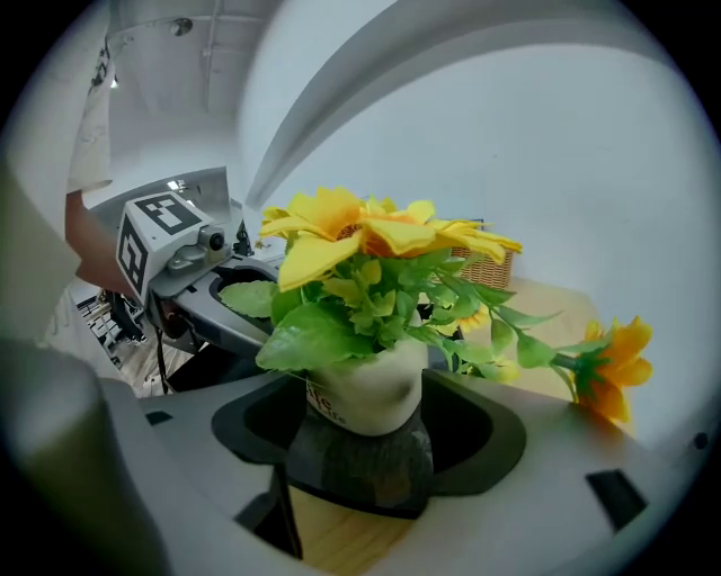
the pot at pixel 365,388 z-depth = 8.3 centimeters.
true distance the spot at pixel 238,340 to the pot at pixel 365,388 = 9.6 centimeters.
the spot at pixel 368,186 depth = 58.9 centimeters.
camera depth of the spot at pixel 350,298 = 8.5 centimeters.
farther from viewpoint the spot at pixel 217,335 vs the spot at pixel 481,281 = The spot at pixel 481,281.
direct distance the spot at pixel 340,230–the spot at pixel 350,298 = 3.5 centimeters.
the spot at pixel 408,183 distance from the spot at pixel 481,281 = 36.6 centimeters.
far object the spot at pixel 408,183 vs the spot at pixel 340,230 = The spot at pixel 408,183.
